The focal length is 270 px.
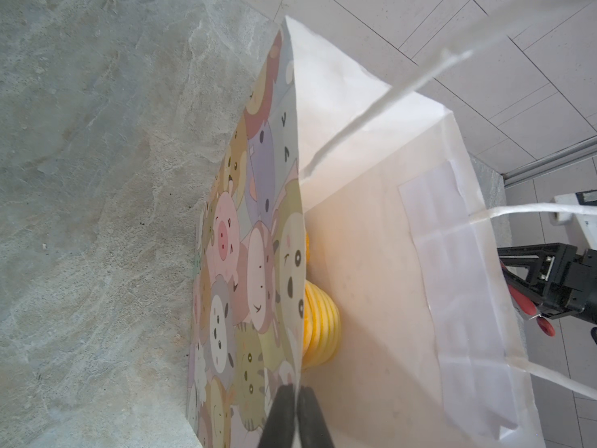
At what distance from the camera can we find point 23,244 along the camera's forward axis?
0.833 feet

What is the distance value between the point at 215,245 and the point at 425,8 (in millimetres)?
583

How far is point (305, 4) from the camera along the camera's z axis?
547 mm

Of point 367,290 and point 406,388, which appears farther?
point 367,290

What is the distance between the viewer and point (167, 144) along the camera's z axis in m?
0.35

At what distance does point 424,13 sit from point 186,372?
677 millimetres

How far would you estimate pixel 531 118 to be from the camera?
2.257ft

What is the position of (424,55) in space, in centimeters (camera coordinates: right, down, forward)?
(26.6, -33.1, 59.7)

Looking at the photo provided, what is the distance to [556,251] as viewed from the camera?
0.33 m

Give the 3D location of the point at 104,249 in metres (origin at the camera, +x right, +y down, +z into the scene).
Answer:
(-0.208, 0.027, 0.286)

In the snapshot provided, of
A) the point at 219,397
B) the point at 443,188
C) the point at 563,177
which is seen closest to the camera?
the point at 219,397

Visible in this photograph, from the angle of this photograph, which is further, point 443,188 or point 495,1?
point 495,1

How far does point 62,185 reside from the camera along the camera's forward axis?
28.3 centimetres

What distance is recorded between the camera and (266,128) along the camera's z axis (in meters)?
0.12

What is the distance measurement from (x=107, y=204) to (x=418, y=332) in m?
0.33

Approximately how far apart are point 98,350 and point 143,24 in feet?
1.28

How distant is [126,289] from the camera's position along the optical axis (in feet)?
0.94
